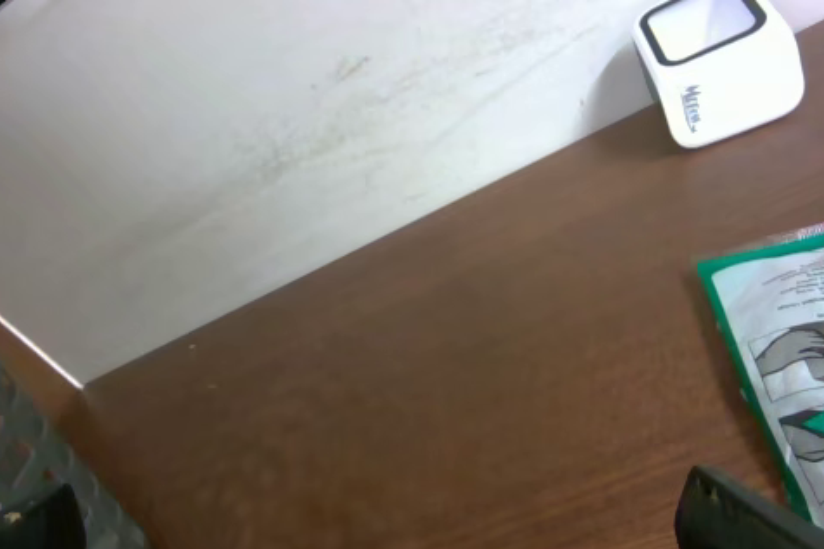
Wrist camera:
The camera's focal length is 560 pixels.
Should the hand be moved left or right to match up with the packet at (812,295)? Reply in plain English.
To bring the tool in line with the packet at (812,295), nudge it right.

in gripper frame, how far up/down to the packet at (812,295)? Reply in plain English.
The TCP, moving up or down in the tool frame to center on the packet at (812,295), needs to go 3.7 centimeters down.

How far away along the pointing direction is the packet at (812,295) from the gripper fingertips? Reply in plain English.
The packet at (812,295) lies ahead of the gripper tips, along the gripper axis, by 17.0 centimeters.

